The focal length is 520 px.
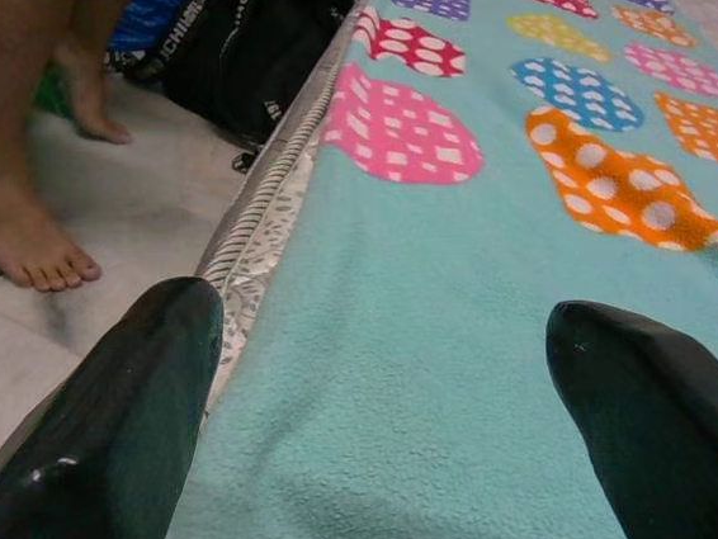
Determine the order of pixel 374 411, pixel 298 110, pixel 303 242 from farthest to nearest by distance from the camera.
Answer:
pixel 298 110 → pixel 303 242 → pixel 374 411

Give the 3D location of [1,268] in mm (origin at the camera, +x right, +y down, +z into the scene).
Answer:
(-485, -2, 694)

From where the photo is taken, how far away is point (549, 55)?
1.811 ft

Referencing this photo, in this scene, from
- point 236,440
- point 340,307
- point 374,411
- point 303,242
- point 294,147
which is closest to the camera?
point 236,440

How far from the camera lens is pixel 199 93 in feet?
3.332

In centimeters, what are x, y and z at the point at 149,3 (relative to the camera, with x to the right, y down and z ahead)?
(-40.0, -50.8, 98.7)

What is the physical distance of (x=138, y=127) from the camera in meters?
0.989

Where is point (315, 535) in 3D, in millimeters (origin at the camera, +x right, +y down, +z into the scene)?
(-13, 81, 155)

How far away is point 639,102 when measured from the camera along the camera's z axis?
0.514m

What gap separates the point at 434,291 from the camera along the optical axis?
9.52 inches

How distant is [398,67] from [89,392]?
0.416m

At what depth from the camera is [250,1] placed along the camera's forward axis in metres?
0.926

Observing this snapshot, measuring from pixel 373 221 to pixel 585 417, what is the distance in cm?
18.9

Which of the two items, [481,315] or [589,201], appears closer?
[481,315]

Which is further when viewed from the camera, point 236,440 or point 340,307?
point 340,307

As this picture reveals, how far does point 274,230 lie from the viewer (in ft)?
0.844

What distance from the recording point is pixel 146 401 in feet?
0.212

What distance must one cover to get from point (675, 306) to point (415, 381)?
0.543 feet

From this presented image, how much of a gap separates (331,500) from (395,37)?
43.6 centimetres

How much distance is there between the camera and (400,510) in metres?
0.165

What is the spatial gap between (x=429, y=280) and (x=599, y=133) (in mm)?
276

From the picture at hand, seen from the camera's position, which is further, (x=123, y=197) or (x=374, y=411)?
(x=123, y=197)

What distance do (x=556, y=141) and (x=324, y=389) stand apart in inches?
11.48
